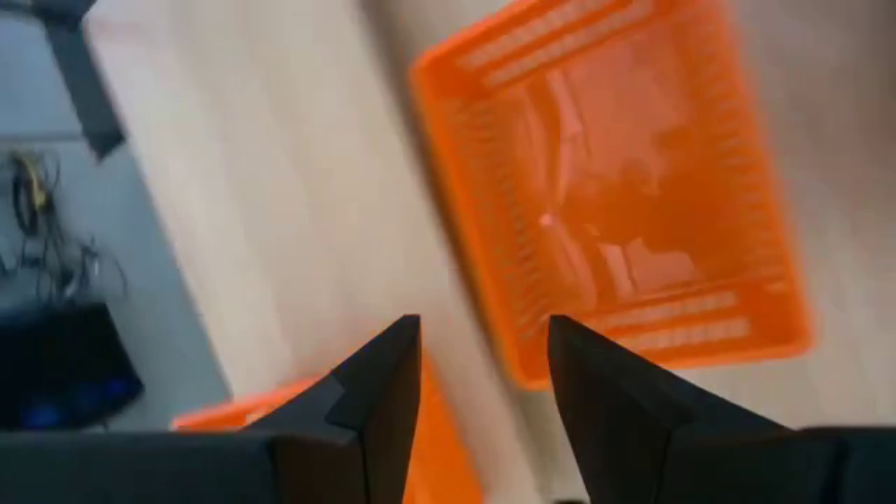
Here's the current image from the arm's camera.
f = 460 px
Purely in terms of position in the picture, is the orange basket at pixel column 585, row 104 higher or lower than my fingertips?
Higher
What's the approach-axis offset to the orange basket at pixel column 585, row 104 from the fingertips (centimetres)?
Roughly 13.8 cm
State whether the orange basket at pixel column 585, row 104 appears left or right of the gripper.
Right
